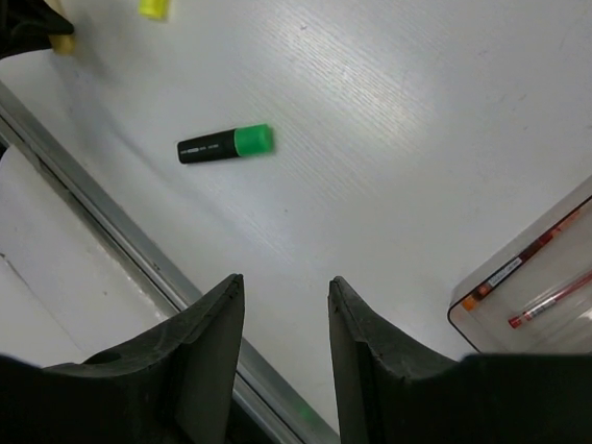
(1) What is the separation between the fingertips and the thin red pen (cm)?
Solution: 25.8
